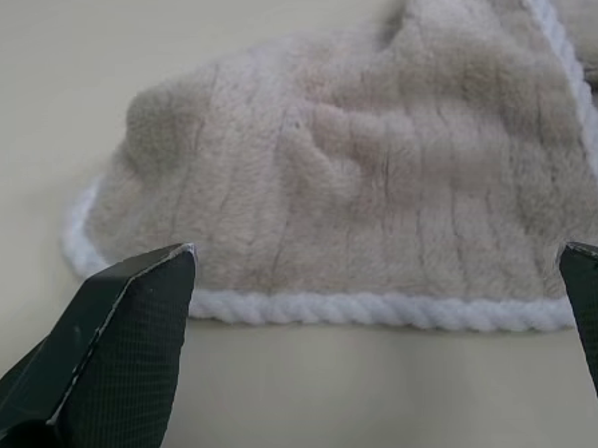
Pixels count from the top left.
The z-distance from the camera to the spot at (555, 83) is 16.1 centimetres.
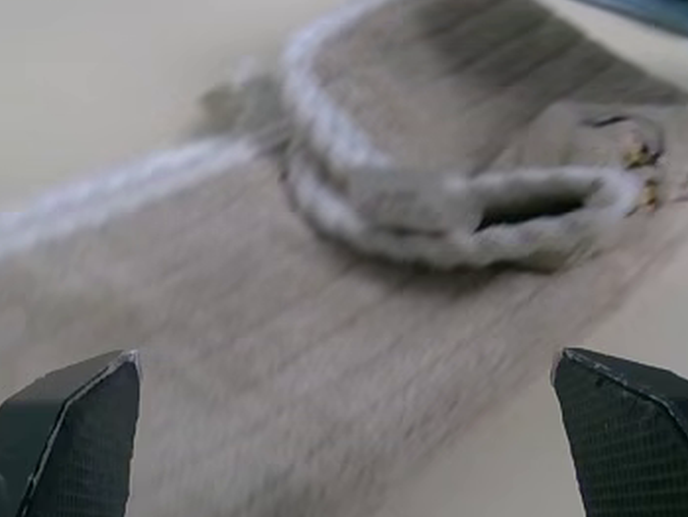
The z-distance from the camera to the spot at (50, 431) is 7.1 centimetres.
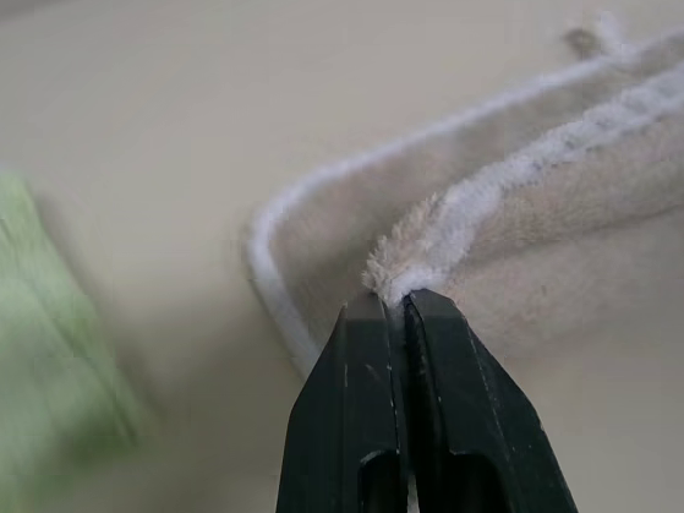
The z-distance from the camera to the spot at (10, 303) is 17.3 centimetres.
